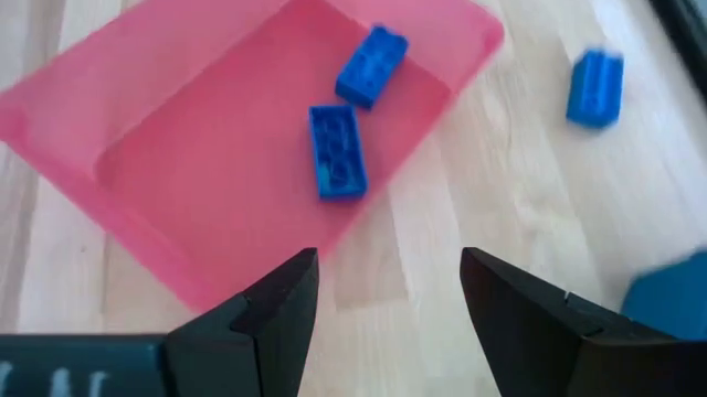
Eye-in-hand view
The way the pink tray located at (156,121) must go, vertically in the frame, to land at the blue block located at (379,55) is up.
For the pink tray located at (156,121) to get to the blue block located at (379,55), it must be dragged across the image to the right.
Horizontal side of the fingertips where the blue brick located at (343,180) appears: left
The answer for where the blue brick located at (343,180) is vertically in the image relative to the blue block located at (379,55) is down.
